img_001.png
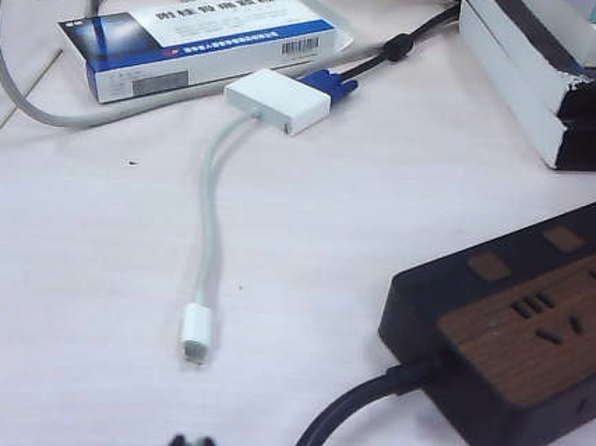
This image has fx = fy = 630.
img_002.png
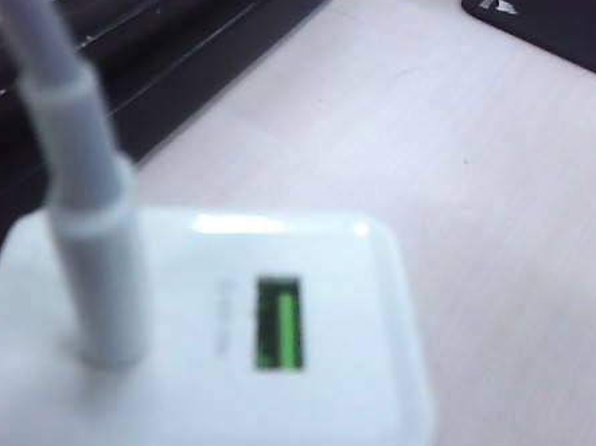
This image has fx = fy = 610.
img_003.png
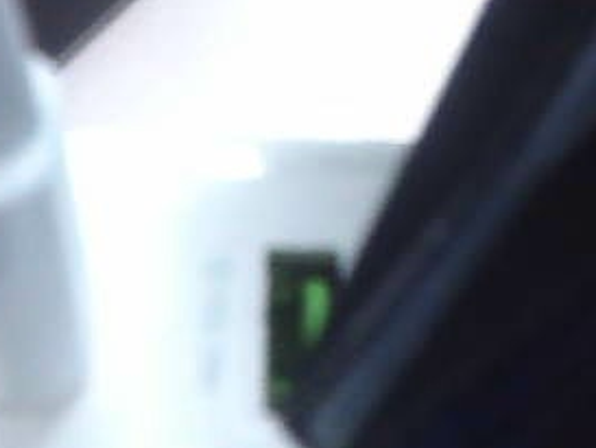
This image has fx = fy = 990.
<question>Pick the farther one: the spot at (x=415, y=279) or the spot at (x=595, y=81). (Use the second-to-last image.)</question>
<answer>spot at (x=595, y=81)</answer>
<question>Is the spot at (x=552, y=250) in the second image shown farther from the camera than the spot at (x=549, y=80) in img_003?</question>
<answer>yes</answer>
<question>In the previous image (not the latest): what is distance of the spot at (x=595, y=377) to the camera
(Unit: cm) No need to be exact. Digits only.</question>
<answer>20</answer>
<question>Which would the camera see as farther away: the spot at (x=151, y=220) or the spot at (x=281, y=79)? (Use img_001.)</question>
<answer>spot at (x=281, y=79)</answer>
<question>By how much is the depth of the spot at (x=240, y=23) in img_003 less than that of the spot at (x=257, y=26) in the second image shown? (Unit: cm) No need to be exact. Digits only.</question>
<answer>3</answer>
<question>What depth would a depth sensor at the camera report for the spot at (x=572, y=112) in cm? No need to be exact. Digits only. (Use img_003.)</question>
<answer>4</answer>
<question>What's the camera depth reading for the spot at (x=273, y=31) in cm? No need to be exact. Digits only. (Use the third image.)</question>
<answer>22</answer>
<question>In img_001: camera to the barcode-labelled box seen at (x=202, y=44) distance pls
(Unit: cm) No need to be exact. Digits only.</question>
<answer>45</answer>
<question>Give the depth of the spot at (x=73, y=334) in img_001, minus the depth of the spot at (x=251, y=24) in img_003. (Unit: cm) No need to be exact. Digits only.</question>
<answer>4</answer>
